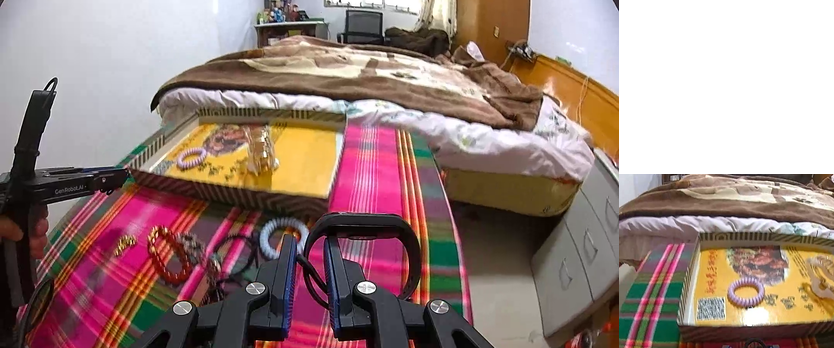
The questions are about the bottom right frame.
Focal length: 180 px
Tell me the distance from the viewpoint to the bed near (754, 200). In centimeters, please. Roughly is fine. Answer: ~89 cm
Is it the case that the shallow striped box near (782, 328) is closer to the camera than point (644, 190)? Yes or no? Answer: yes
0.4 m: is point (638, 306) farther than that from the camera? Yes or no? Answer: no
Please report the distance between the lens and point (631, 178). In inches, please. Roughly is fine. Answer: ~62 in
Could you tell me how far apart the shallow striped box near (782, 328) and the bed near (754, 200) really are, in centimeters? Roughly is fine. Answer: ~82 cm
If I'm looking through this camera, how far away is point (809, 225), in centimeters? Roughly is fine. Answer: ~65 cm
